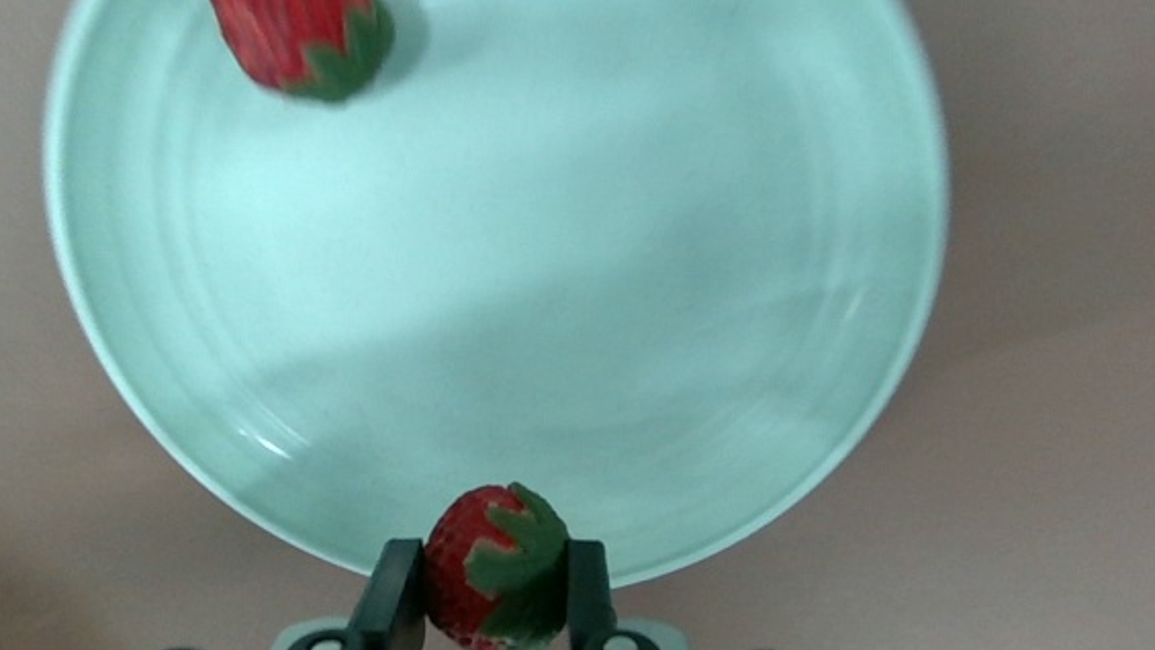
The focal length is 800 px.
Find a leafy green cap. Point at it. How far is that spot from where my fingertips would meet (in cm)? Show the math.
Where the fingertips would meet: pixel (492, 586), depth ≈ 16.4 cm
Leafy green cap: pixel (497, 571), depth ≈ 14.1 cm
Forward = object depth - fingertip depth = 14.1 - 16.4 = -2.3 cm
Right of the fingertips ≈ 0.2 cm
Down from the fingertips ≈ -1.2 cm
Straight-line distance = √(forward² + right² + down²) = √((-2.3)² + 0.2² + (-1.2)²) = 2.6 cm
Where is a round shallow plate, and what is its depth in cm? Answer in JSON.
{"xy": [700, 197], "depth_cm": 19.3}
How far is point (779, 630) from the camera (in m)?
0.26
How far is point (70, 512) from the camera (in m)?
0.25
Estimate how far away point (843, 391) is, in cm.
19.6
